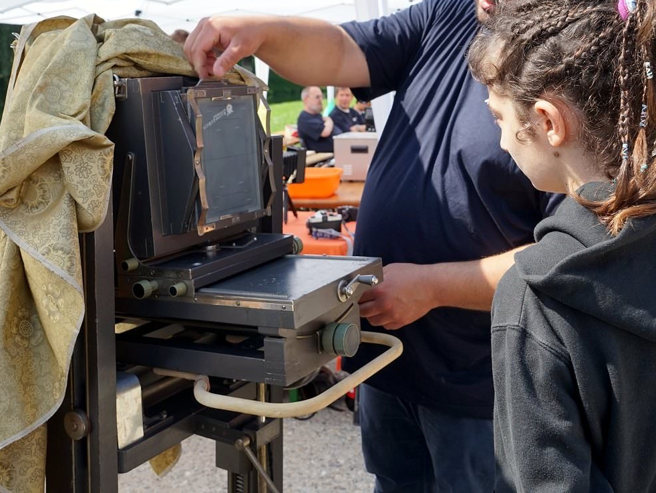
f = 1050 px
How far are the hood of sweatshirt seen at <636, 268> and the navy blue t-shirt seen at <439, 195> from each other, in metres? Around 0.565 m, point to point.
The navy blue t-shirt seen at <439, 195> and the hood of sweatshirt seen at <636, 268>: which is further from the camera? The navy blue t-shirt is the farther one.
